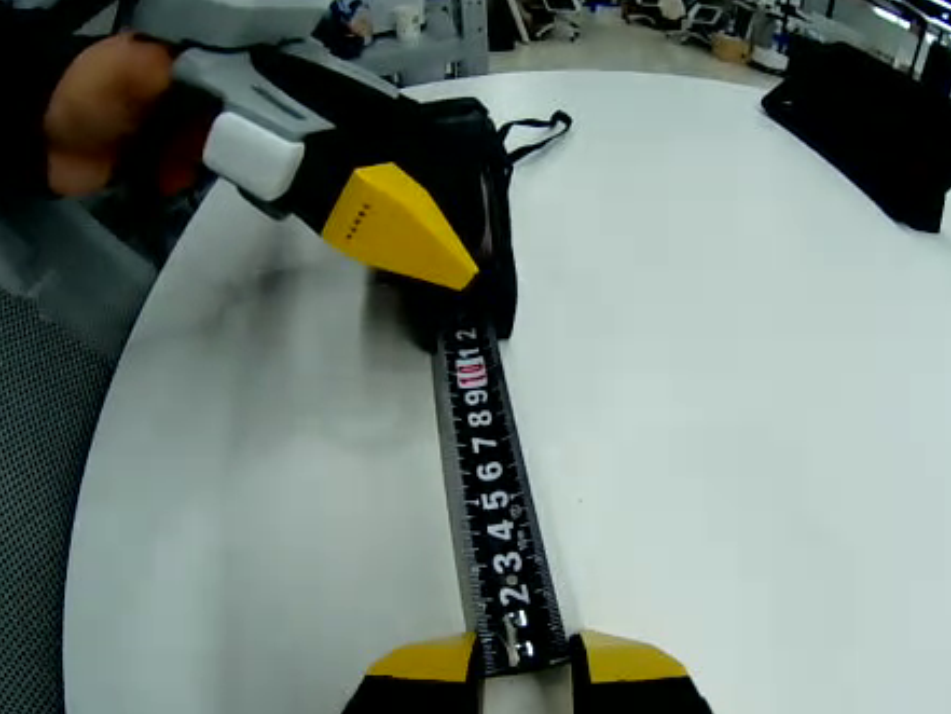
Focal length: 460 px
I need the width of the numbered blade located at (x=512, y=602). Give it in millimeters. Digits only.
24
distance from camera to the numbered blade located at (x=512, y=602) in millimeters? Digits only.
117
